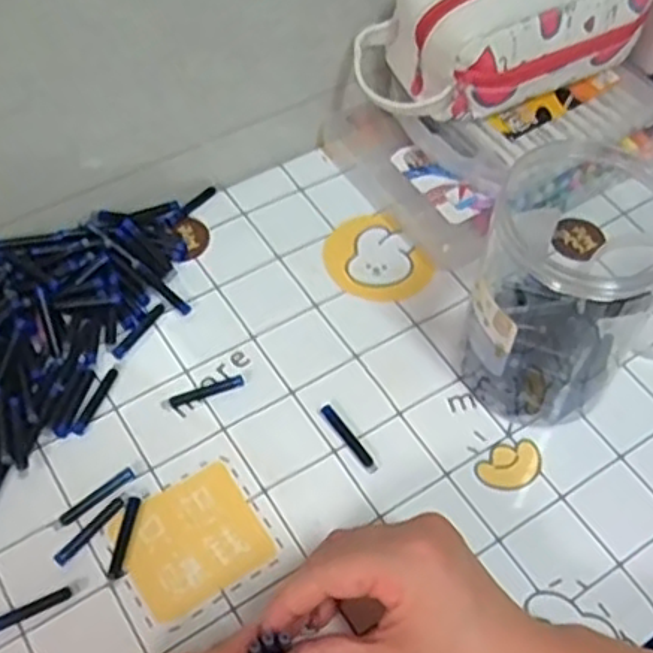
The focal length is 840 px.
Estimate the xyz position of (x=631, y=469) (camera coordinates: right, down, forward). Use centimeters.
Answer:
(18.9, 8.9, 51.5)

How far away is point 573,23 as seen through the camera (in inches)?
22.90

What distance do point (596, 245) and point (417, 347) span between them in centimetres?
16.9

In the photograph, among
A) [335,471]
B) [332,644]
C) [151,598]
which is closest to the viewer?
[332,644]

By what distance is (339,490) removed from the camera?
50.0cm

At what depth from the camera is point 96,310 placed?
561mm

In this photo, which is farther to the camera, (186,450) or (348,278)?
(348,278)

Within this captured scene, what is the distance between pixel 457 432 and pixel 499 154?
0.209 m

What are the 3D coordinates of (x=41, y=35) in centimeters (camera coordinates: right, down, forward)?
(-15.8, -16.1, 47.4)

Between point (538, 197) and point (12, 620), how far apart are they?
438 millimetres

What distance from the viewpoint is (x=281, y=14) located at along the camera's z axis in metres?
0.566

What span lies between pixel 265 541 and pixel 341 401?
0.103 metres

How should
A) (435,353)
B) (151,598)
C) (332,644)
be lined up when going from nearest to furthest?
(332,644)
(151,598)
(435,353)

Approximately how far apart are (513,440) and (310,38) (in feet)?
1.030

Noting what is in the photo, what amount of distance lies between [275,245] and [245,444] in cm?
15.9

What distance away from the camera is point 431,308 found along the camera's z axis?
578 mm

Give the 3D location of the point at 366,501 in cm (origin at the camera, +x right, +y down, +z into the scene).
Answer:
(2.4, 10.3, 49.7)

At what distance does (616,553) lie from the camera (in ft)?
1.583

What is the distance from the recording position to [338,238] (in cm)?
61.6

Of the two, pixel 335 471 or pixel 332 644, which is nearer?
pixel 332 644

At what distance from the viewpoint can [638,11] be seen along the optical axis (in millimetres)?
608

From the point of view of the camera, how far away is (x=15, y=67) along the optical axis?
482 millimetres

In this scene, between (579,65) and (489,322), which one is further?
(579,65)
